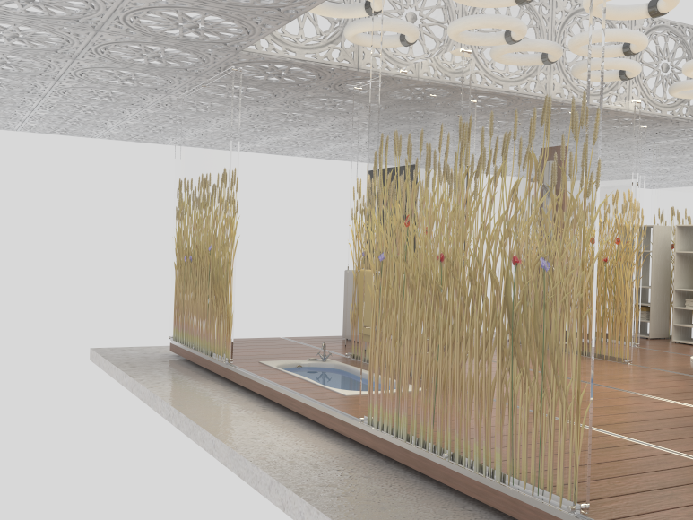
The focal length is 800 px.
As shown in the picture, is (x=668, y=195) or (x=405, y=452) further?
(x=668, y=195)

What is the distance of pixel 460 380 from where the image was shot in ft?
12.7

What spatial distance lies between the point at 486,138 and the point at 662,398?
3225 millimetres

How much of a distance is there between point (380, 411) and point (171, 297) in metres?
4.51

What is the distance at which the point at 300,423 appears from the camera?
548cm

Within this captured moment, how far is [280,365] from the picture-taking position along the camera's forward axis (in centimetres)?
707

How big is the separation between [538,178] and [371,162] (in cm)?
149

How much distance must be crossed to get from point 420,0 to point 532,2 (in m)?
0.94

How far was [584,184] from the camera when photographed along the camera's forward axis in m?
3.15

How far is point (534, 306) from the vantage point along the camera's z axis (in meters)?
3.40

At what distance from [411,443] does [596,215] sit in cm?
171

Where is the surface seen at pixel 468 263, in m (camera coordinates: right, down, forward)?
(0.59, 0.02, 3.82)

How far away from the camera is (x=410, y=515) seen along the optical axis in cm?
364

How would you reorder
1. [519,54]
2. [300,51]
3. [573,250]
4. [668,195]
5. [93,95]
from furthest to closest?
[668,195] → [93,95] → [300,51] → [519,54] → [573,250]

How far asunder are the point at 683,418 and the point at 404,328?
2206mm

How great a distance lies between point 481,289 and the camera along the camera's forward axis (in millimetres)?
3727

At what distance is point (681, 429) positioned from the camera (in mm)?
4863

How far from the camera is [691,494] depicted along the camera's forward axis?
11.6 feet

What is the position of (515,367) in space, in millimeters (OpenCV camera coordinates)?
(744, 473, 3502)

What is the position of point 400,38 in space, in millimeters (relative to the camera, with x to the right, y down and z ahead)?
(302, -1243, 4436)

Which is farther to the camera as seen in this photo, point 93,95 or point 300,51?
point 93,95

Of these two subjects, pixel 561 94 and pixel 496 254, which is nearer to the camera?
pixel 561 94

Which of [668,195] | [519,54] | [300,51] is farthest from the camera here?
[668,195]
